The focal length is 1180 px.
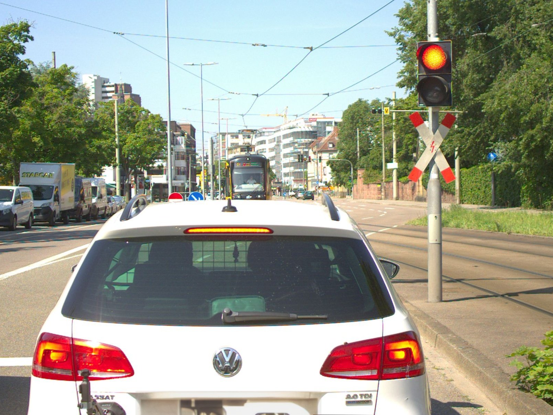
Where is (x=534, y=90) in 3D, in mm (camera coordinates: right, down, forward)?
(11428, -5130, 52491)

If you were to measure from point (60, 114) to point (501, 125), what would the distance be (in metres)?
23.4

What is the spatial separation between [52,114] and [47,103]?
1558 millimetres

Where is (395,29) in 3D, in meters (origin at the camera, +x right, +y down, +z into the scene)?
(6.36, -9.41, 63.09)

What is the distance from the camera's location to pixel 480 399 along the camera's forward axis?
8.47m

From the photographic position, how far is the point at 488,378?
8801 mm

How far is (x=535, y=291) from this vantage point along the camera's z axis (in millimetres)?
15373

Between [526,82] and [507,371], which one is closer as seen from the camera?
[507,371]

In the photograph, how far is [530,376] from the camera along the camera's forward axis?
8.48 m

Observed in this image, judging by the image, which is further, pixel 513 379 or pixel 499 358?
pixel 499 358

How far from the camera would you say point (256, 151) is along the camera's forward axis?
2698 inches

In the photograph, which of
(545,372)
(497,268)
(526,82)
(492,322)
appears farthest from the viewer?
(526,82)

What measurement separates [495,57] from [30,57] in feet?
72.9

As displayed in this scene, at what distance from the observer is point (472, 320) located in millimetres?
12036

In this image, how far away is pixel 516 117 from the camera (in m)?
53.1

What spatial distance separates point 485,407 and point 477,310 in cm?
491

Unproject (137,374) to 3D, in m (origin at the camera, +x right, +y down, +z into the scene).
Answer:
(-0.56, 0.66, 4.73)

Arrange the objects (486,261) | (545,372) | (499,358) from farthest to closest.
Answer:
(486,261)
(499,358)
(545,372)

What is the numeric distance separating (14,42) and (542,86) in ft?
80.6

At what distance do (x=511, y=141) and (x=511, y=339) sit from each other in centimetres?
5566

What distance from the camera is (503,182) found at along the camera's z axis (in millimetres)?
69595

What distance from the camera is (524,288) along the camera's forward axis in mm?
15896
